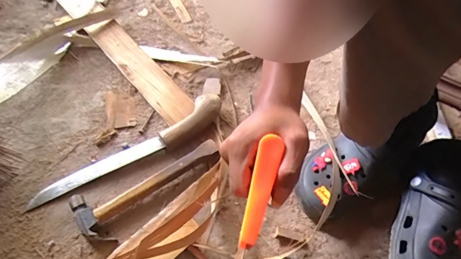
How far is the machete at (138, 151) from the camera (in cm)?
58.9
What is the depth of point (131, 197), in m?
0.545
